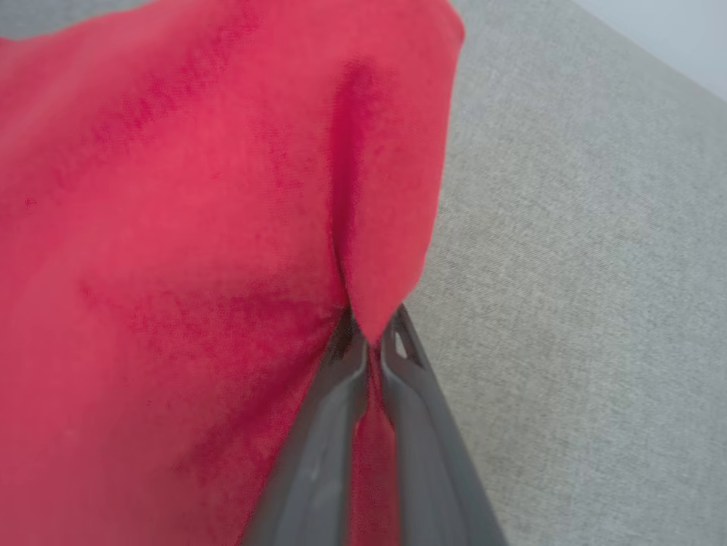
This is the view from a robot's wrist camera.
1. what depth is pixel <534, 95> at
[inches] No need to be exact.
7 in
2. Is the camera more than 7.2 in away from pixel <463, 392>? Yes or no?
No
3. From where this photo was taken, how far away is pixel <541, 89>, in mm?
193 mm
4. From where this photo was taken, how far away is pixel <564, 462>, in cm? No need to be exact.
14 cm
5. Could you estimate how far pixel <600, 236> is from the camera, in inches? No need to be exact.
7 in
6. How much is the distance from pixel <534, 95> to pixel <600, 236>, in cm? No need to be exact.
8 cm
